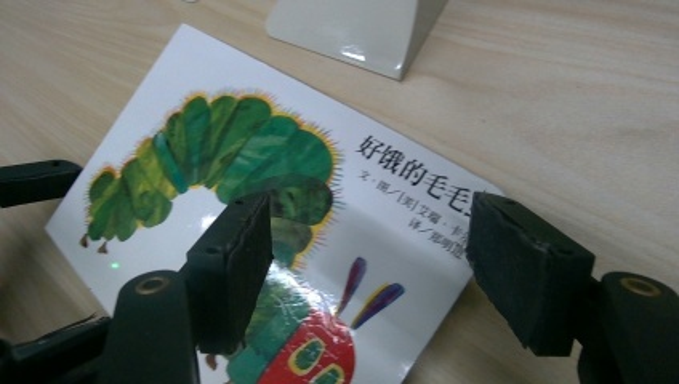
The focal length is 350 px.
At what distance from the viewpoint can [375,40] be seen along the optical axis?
0.153 meters

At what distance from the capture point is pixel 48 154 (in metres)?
0.217

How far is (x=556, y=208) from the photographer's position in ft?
0.376

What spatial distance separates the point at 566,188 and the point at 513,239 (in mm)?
56

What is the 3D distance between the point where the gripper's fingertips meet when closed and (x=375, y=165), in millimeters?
33

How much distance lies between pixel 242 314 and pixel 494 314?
0.269 feet

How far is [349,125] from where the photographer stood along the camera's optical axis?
148mm

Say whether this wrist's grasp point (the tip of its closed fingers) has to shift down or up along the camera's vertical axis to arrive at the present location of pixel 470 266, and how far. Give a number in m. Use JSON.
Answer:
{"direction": "down", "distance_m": 0.019}

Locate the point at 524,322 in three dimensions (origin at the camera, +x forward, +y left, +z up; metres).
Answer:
(0.072, -0.039, -0.027)

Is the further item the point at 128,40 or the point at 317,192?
the point at 128,40

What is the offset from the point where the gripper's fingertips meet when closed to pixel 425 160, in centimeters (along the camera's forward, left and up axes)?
(2.1, -2.4, 1.8)

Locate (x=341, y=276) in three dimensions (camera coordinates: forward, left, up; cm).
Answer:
(13.4, -0.1, -3.2)

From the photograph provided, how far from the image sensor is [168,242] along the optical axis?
0.166 meters

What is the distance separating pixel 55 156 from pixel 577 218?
27.6 cm

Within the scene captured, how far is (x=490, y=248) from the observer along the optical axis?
0.085 metres

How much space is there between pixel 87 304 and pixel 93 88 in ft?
0.435

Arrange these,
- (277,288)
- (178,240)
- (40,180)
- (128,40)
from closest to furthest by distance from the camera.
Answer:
(277,288)
(178,240)
(40,180)
(128,40)

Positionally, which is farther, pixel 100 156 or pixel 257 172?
pixel 100 156

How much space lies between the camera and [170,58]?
0.199 m

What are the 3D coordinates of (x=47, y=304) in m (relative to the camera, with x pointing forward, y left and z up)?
(0.186, 0.157, -0.061)

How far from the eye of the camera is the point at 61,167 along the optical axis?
196 mm

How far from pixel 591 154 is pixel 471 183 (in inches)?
1.53

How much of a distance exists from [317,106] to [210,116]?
6.0 cm

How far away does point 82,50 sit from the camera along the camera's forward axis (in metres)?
0.233

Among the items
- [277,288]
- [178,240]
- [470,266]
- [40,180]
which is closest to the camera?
[470,266]

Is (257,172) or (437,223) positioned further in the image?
(257,172)

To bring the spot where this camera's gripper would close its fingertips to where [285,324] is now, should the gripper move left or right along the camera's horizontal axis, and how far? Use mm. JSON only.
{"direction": "left", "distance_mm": 30}
